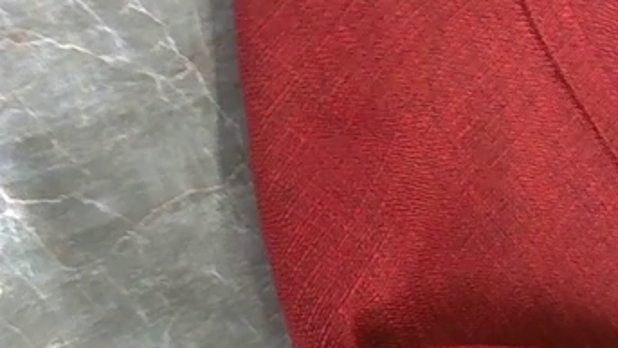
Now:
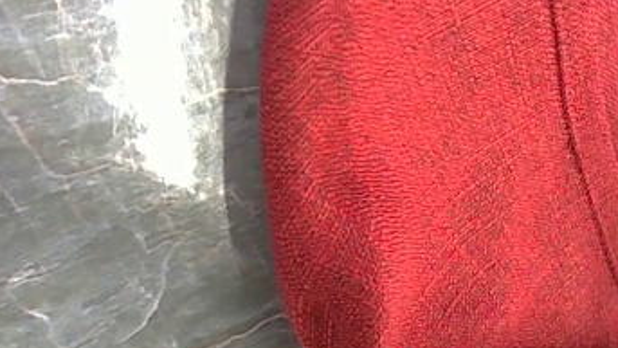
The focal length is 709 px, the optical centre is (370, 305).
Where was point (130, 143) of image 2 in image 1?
[123, 239]
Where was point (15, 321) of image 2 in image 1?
out of view
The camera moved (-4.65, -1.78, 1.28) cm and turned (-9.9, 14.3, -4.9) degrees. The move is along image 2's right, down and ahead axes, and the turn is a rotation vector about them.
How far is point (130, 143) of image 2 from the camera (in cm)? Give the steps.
Match in image 1: (123, 239)
Lens distortion: small
With the camera's turn undone = (123, 239) rotated by (9.9, -14.3, 4.9) degrees = (-100, 60)
Parallax in x = -100 - 130 = -230 px
Pixels from centre = -100 - 370 = -470 px
Depth = (focal length * move right - pixels from centre * move ahead) / parallax = (709 * (-4.65) - (-470) * 1.28) / (-230) = (-3296.85 - (-601.6)) / (-230) = -2695.25 / (-230) = 11.7 cm
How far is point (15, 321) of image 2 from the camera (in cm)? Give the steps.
Match in image 1: out of view, so can't triangulate
Depth ~ 12.1 cm
